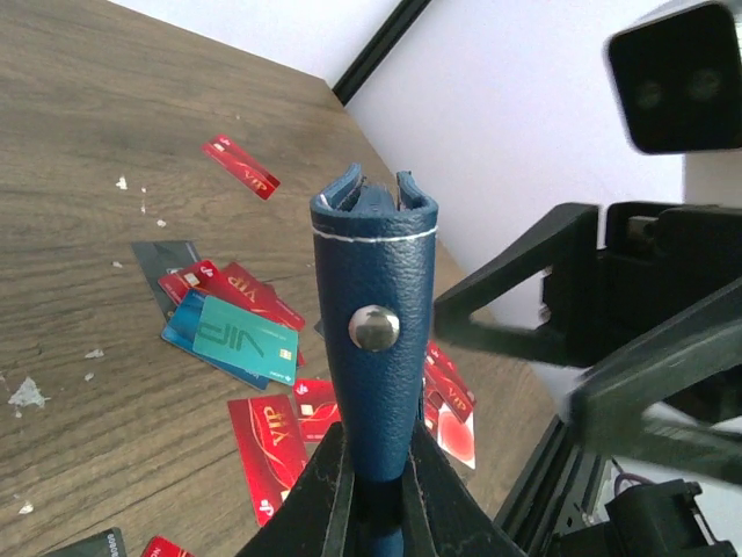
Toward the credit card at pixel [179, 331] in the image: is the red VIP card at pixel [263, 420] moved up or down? Up
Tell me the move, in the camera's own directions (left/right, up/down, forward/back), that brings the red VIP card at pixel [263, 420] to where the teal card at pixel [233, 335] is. 0.029 m left, then 0.059 m up, then 0.023 m forward
